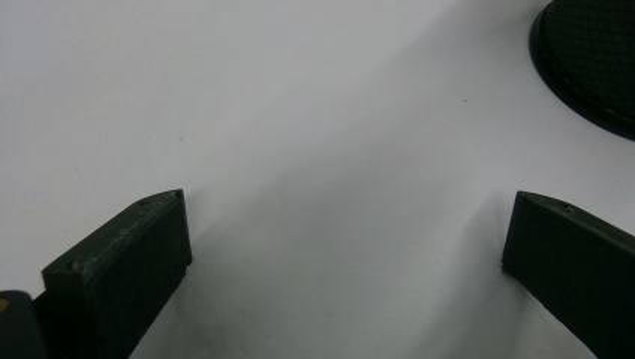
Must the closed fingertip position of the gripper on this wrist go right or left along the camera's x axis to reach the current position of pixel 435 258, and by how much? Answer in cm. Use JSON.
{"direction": "right", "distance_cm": 2.6}

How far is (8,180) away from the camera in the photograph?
0.11m

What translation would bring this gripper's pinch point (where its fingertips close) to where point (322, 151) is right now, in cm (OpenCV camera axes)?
(-0.8, -1.7, 0.3)

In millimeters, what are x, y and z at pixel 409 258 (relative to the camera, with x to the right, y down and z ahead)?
(28, 24, 99)

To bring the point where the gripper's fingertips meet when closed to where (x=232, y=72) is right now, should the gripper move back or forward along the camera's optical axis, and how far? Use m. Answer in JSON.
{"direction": "forward", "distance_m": 0.020}

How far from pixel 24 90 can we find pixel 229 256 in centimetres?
11.5

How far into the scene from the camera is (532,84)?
5.02 inches

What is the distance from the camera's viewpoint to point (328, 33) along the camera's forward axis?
14.3 cm

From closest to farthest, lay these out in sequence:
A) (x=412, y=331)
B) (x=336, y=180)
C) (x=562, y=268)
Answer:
(x=562, y=268), (x=412, y=331), (x=336, y=180)

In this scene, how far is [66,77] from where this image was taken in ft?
0.44

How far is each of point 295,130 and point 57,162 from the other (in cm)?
8.7

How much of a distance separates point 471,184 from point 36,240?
0.470 feet

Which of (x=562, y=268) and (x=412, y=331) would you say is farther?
(x=412, y=331)

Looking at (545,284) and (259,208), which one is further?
(259,208)

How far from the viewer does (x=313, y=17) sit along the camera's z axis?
14.8cm

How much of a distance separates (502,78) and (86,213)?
6.35 inches

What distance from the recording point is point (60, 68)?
5.40 inches

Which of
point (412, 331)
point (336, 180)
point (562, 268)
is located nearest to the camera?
point (562, 268)

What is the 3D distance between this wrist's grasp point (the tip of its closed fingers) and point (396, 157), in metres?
0.02

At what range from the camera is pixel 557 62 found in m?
0.12

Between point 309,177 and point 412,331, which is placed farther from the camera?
point 309,177

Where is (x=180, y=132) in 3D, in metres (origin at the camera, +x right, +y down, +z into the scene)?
(-0.051, -0.018, 0.121)

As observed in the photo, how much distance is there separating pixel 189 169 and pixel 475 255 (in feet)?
0.32

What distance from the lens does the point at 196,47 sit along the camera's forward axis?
141 millimetres

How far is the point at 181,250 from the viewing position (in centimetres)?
8.3

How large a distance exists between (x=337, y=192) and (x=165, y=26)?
0.373 ft

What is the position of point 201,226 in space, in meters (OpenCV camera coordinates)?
(-0.038, 0.015, 0.105)
